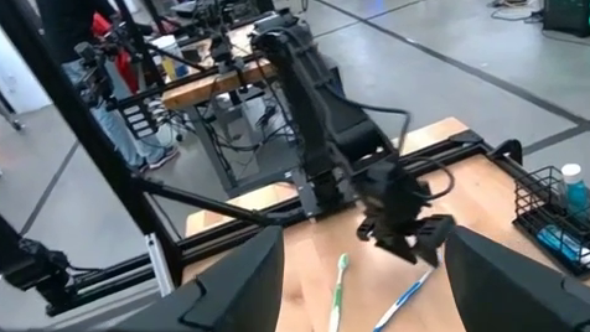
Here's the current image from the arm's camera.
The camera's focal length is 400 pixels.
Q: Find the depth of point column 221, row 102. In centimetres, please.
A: approx. 352.6 cm
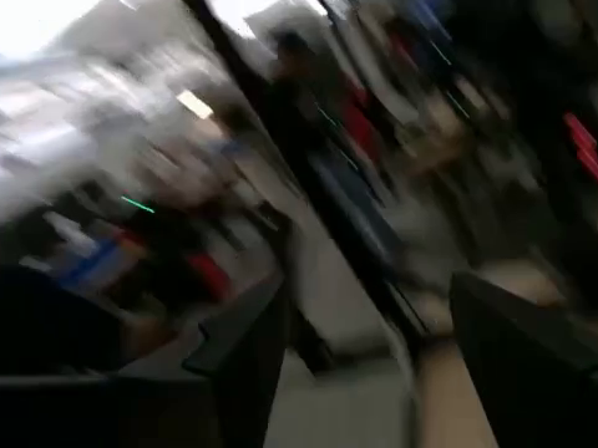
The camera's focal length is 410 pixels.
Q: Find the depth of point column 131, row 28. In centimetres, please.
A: approx. 343.5 cm
